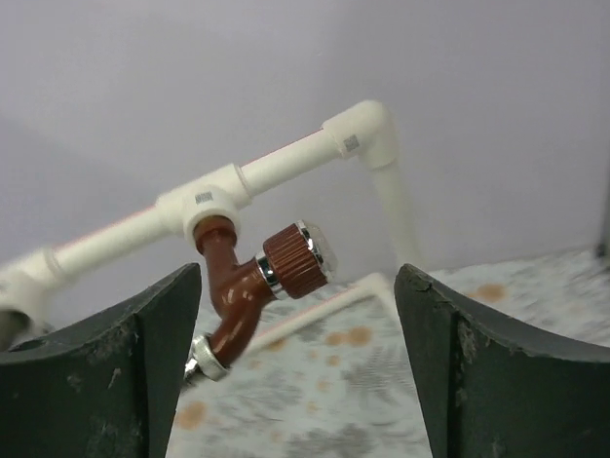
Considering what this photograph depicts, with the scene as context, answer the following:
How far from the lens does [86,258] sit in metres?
0.264

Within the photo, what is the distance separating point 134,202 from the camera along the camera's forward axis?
0.665 meters

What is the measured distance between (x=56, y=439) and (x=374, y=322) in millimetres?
584

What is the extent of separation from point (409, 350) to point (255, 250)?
580mm

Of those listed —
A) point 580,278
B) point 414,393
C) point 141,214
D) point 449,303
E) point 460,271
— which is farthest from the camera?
point 460,271

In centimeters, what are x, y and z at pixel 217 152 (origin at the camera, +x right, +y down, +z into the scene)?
(-13.4, -11.8, 58.7)

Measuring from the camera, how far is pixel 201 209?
243 millimetres

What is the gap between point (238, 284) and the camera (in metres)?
0.199

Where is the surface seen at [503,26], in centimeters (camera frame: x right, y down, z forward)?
(23.1, -23.6, 44.2)

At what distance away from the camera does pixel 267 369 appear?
2.016 ft

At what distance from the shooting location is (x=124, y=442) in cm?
8.5

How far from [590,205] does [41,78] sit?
0.828m

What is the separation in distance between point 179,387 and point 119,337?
0.050 metres

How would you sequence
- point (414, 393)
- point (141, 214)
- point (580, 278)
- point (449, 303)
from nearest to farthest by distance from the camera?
point (449, 303), point (141, 214), point (414, 393), point (580, 278)

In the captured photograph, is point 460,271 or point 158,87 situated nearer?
point 158,87

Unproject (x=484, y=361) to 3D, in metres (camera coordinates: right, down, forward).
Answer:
(0.038, 0.028, 0.080)

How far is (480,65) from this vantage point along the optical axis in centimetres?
47.0

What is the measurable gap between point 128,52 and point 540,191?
617 millimetres

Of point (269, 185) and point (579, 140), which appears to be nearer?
point (269, 185)

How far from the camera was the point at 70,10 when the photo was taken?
48.5cm

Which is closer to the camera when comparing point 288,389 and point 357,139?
point 357,139

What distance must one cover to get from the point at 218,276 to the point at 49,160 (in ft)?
1.930

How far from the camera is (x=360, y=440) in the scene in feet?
1.573
